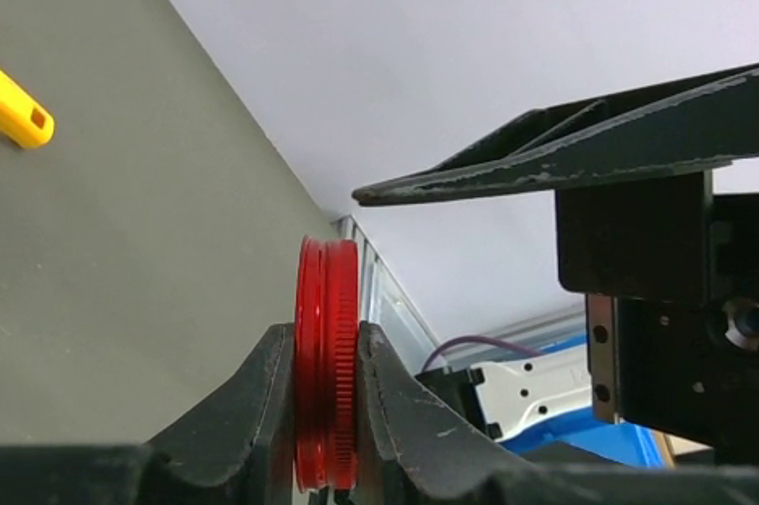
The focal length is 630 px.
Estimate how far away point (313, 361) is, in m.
0.129
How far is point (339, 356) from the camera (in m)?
0.129
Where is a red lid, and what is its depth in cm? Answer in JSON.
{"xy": [326, 282], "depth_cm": 14.1}
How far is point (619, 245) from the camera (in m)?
0.184
